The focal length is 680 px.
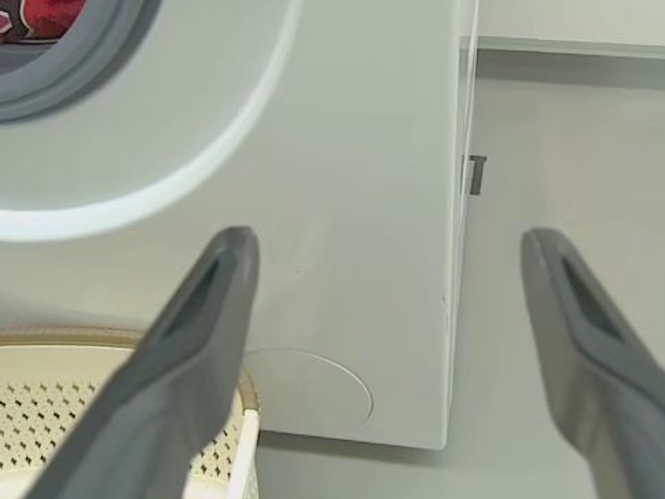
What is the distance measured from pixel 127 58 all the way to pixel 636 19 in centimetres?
71.7

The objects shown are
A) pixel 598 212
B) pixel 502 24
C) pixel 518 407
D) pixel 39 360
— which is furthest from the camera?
pixel 502 24

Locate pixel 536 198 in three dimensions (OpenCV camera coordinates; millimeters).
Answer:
(221, -55, 723)

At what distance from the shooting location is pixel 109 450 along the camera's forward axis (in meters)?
0.07

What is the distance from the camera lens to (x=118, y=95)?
1.130 ft

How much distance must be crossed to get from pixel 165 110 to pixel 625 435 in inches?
12.15

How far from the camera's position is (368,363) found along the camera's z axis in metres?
0.43

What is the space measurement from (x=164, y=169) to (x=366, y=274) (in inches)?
4.85

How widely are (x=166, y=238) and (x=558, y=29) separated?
665 millimetres

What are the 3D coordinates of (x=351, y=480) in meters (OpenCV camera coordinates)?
(0.014, 0.165, 0.505)

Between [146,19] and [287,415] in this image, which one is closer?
[146,19]

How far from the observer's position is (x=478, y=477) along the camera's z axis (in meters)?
0.50

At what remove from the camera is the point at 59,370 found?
0.47 meters

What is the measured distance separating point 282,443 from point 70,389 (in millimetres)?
159

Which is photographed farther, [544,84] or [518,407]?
[544,84]

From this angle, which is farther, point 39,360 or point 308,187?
point 39,360

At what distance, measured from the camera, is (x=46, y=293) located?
1.446ft

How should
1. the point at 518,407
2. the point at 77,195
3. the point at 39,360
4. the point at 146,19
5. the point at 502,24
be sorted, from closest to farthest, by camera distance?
the point at 146,19 < the point at 77,195 < the point at 39,360 < the point at 518,407 < the point at 502,24

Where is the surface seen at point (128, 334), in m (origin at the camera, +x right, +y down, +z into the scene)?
(-0.130, 0.054, 0.446)

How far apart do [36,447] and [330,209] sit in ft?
1.03

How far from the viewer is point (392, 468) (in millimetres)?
508

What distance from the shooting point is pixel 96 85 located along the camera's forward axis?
343 mm

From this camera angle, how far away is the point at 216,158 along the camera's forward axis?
34.1 centimetres
